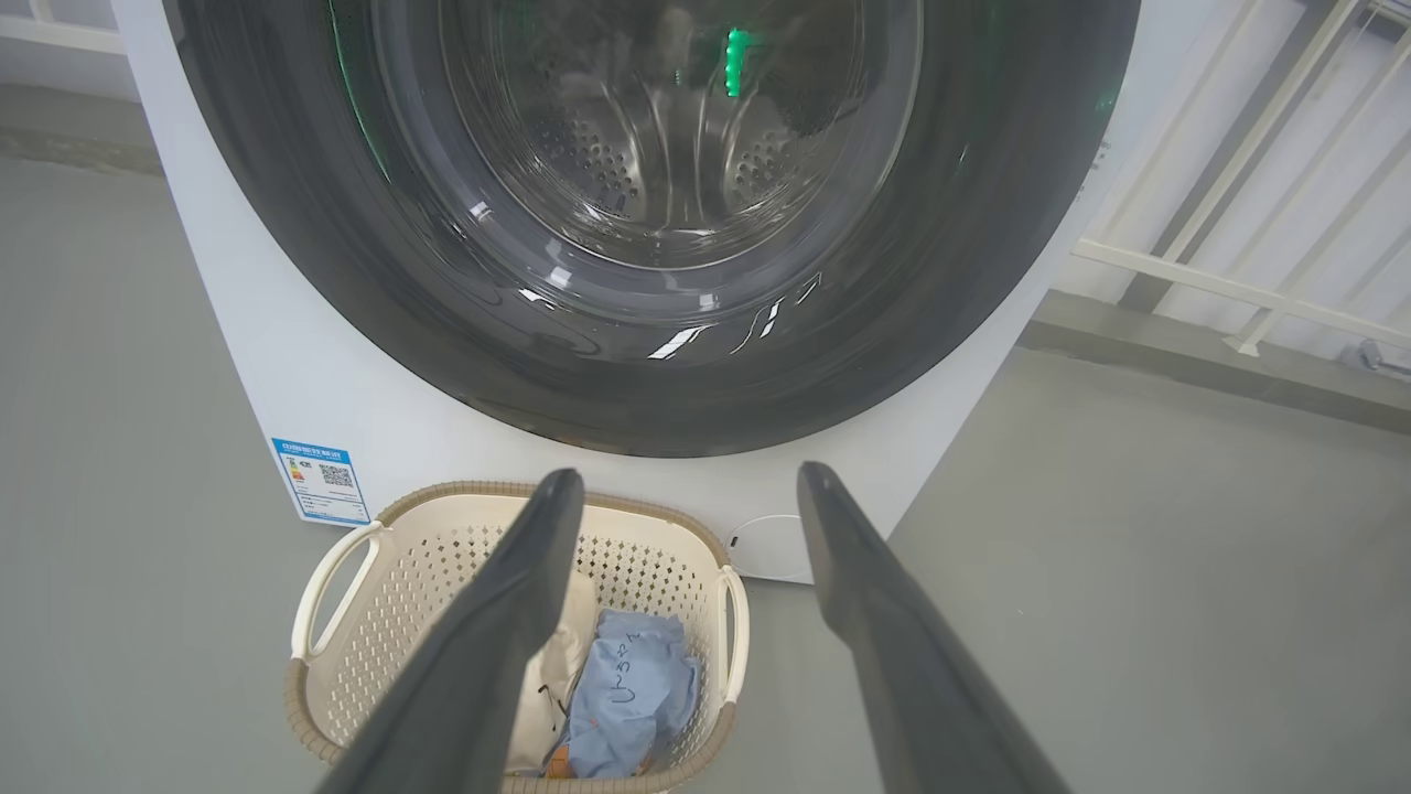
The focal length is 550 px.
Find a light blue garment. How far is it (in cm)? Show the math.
Position in the image: (634, 696)
Endpoints: (575, 691), (695, 705)
Size in pixels = √((695 - 575)² + (705 - 691)²) = 121 px
True size ≈ 8.8 cm
Distance from the camera = focal length × true size / size in pixels = 550 × 8.8 / 121 = 40.0 cm
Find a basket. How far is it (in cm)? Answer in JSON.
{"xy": [654, 560], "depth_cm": 49.5}
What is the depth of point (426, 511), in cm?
44.6
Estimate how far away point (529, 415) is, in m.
0.39
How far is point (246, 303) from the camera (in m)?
0.38
